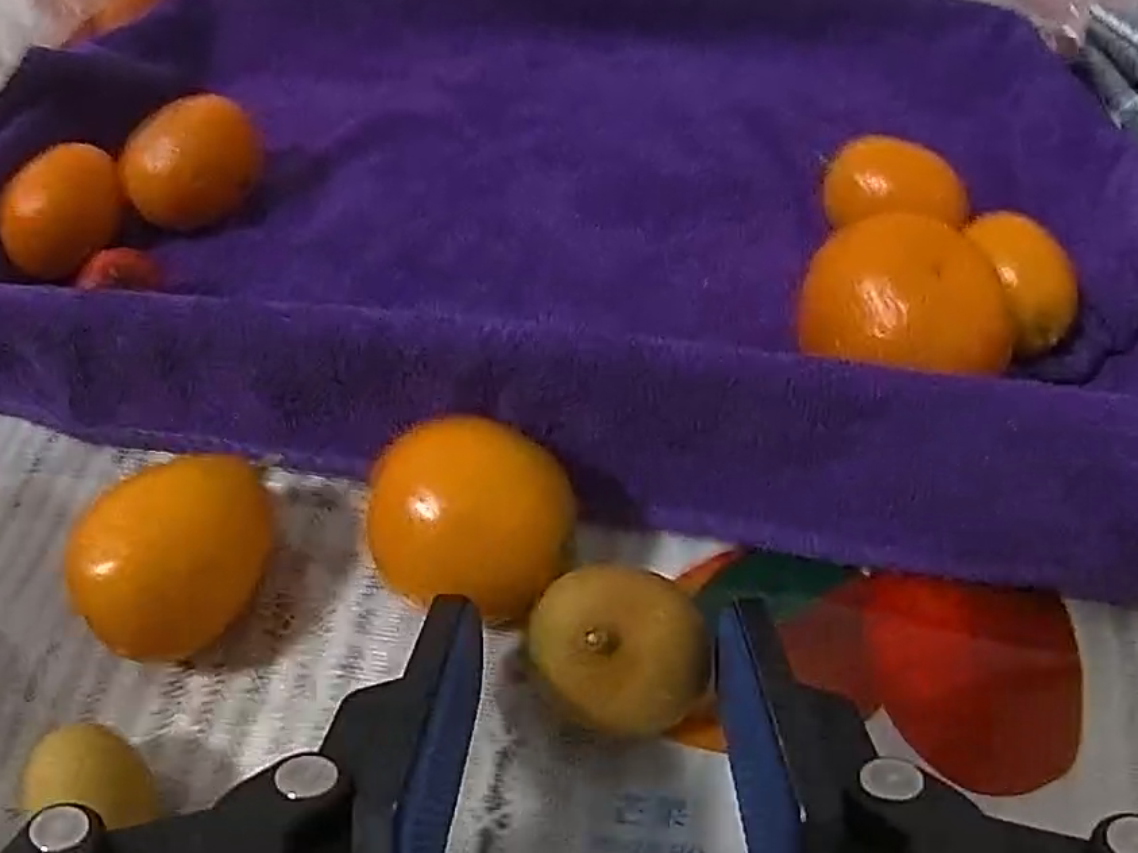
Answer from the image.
What's the as-the-crow-flies distance from the purple towel at pixel column 583, row 142 to the small yellow fruit at pixel column 87, row 776? Answer in m. Return JSON.
=> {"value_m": 0.206}
Before I do anything, I need to know how wide the yellow-green fruit at pixel column 620, row 648 is. Answer in m. Return JSON.
=> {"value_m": 0.026}
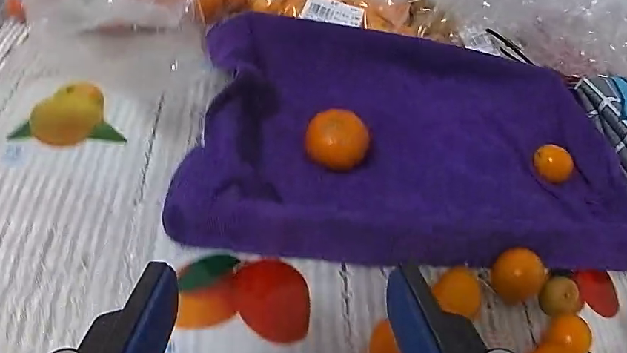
What's the as-the-crow-flies distance from the purple towel at pixel column 439, row 117 to the mandarin at pixel column 336, row 141? Answer in m. Return JSON.
=> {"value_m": 0.129}
Before I do anything, I need to know how wide the mandarin is. Answer in m. Return JSON.
=> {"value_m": 0.044}
